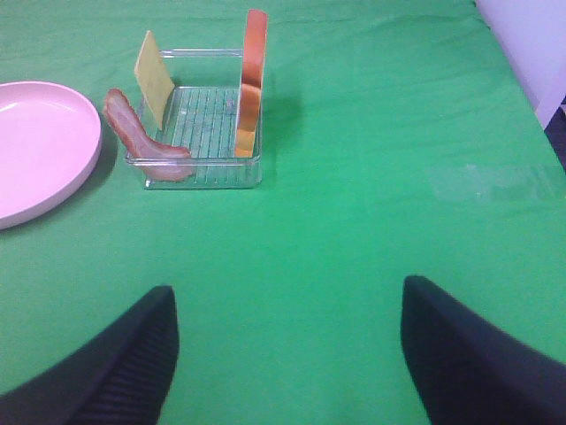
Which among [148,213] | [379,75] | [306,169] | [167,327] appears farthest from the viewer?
[379,75]

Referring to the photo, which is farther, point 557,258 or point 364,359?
point 557,258

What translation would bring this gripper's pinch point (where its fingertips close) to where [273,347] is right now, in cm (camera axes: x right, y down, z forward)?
(-0.8, 8.9, 23.5)

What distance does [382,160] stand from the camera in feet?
1.598

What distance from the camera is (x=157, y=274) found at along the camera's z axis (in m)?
0.396

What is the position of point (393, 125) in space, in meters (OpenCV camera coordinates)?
(0.131, -0.085, 0.523)

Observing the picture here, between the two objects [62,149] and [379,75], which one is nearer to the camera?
[62,149]

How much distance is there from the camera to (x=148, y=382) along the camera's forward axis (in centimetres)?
9.6

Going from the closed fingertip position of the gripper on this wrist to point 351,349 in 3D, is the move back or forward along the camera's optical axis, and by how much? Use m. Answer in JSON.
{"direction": "forward", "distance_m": 0.234}

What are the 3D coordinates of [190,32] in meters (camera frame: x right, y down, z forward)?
(-0.133, -0.237, 0.641)

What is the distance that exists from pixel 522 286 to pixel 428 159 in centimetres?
16.2

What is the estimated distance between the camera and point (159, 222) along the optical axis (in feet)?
1.416

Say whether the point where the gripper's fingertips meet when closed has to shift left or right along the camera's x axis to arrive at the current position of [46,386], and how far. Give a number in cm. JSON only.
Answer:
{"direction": "left", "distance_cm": 3.9}

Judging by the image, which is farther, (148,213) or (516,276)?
(148,213)

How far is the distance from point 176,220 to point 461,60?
0.439 m

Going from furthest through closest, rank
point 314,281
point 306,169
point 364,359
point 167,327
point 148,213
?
point 306,169
point 148,213
point 314,281
point 364,359
point 167,327

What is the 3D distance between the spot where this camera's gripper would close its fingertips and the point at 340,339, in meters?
0.258

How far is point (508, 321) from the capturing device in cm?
37.1

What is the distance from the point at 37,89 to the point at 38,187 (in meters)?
0.146

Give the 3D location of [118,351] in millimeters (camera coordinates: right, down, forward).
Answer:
(-31, 29, 83)

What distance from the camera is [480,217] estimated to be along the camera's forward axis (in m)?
0.439

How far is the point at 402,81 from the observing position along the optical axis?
1.892 ft

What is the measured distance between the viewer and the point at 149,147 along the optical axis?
0.442 metres

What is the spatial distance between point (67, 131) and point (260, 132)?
0.717ft

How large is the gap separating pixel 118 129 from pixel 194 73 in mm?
197

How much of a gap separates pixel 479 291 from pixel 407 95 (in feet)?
0.890

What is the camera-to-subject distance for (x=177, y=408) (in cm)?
32.7
